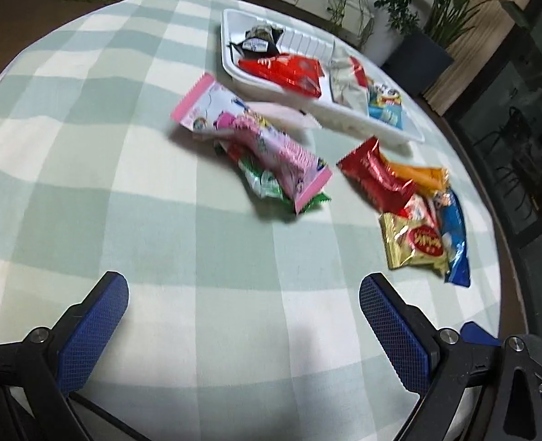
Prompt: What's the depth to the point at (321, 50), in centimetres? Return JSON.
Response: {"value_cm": 37.3}

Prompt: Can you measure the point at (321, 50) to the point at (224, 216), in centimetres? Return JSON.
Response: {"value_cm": 34.2}

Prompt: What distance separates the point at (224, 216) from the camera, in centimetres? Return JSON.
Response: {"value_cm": 17.5}

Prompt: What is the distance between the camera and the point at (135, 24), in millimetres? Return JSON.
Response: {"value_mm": 244}

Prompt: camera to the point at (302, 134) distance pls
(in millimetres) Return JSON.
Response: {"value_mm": 254}

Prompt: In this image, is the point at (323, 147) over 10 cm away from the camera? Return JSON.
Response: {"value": true}

